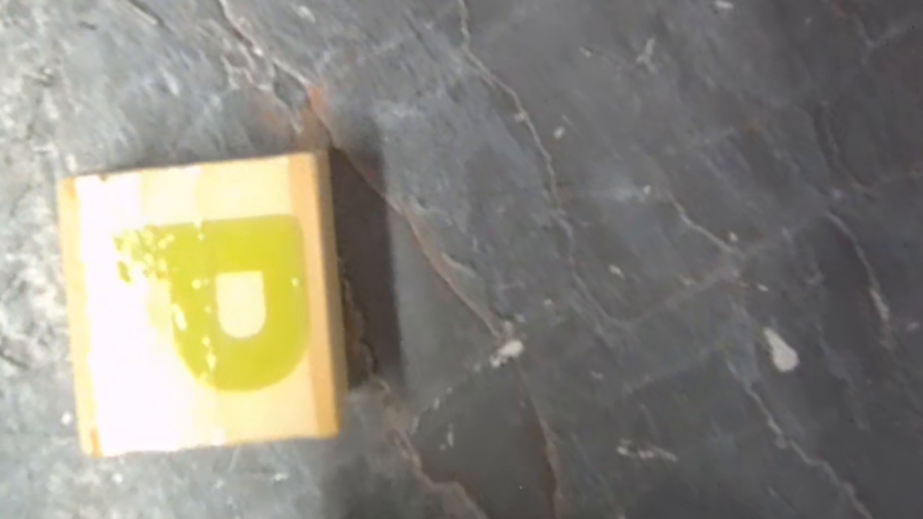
width of the block at x=200, y=254 in scene: 3 cm
depth of the block at x=200, y=254: 10 cm
